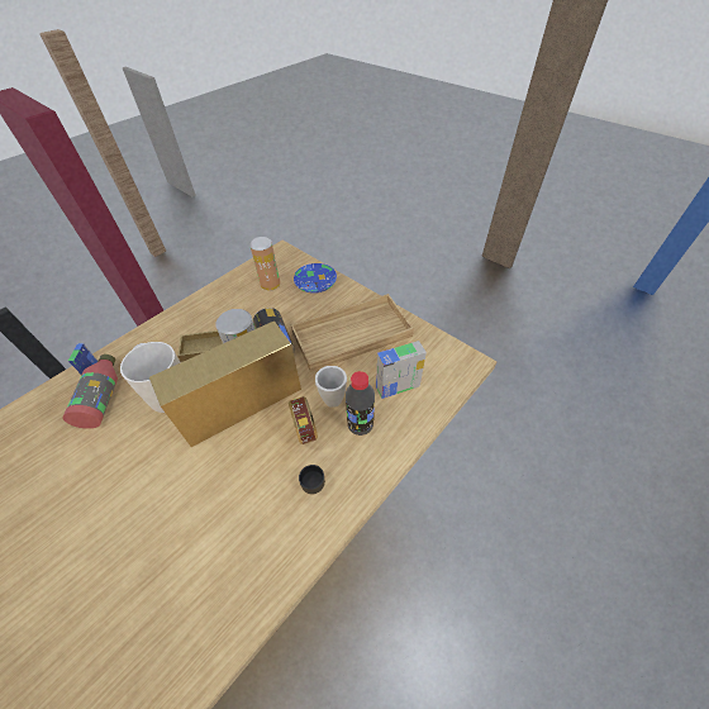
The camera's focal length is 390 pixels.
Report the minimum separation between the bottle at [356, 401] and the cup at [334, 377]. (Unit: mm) 23
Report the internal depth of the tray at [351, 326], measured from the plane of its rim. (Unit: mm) 23
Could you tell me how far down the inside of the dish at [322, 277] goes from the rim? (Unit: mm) 16
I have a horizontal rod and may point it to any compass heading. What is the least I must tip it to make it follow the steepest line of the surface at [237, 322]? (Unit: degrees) 1
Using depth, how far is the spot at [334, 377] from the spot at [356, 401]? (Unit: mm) 130
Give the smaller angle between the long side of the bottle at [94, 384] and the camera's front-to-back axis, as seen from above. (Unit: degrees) 3
